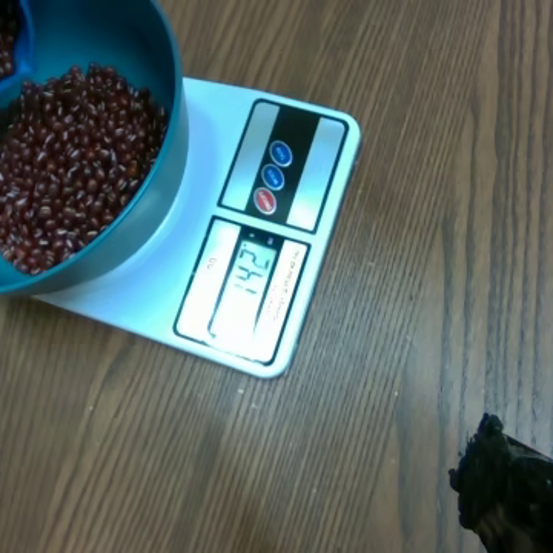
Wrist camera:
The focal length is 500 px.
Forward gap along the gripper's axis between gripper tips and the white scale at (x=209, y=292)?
165 millimeters
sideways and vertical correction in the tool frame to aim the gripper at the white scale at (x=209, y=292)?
left: 14 millimeters / down: 52 millimeters
